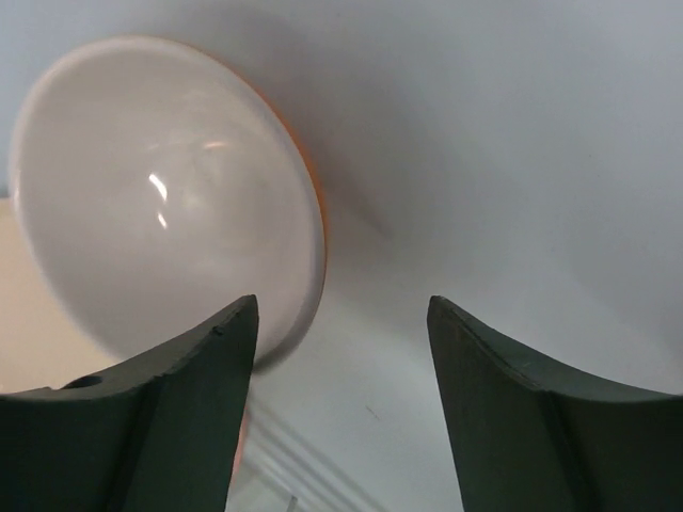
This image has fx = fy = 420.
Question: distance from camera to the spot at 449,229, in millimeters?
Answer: 162 millimeters

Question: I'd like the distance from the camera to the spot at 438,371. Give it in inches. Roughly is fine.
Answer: 5 inches

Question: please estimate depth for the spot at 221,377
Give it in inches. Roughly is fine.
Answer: 4 inches

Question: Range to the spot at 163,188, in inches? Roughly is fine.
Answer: 7 inches

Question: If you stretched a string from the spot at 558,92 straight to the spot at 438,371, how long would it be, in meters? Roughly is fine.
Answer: 0.10 meters

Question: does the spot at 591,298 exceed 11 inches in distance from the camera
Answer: no

